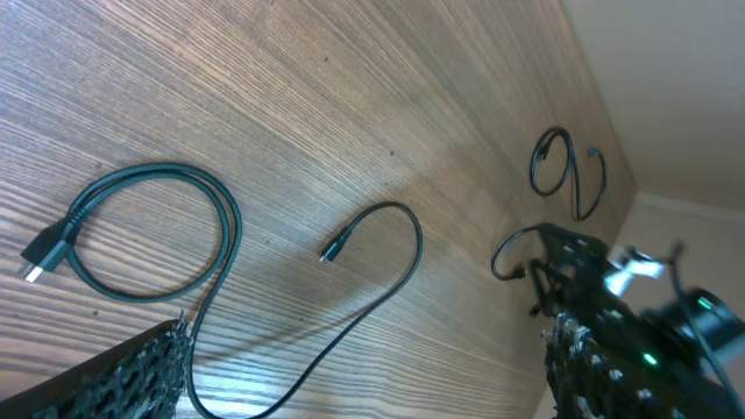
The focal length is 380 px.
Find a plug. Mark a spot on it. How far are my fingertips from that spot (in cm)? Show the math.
Where the fingertips would meet: pixel (369, 344), depth ≈ 9.5 cm
Plug: pixel (48, 249), depth ≈ 23.3 cm
Forward = object depth − fingertip depth = 23.3 − 9.5 = 13.8 cm
Right of the fingertips ≈ -20.2 cm
Down from the fingertips ≈ -0.9 cm
Straight-line distance = √(forward² + right² + down²) = √(13.8² + (-20.2)² + (-0.9)²) = 24.5 cm
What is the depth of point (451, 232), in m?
0.507
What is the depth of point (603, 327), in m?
0.430
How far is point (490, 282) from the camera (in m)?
0.602
